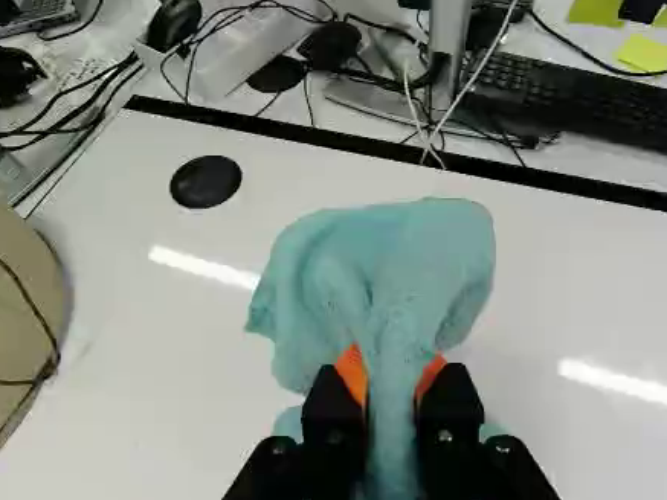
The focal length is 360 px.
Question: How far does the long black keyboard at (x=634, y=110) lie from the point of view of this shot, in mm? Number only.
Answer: 446

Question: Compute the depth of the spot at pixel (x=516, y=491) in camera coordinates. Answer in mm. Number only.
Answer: 93

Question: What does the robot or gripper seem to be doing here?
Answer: It seems to be handling a cloth over a white table.

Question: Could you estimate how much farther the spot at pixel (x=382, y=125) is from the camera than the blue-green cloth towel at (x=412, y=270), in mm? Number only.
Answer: 380

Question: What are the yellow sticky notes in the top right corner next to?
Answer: They are next to a black keyboard.

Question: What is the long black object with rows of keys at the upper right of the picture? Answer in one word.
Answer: Keyboard

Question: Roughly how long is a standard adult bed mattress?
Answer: A standard adult mattress is roughly two metres long.

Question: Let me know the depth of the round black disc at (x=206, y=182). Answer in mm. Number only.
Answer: 506

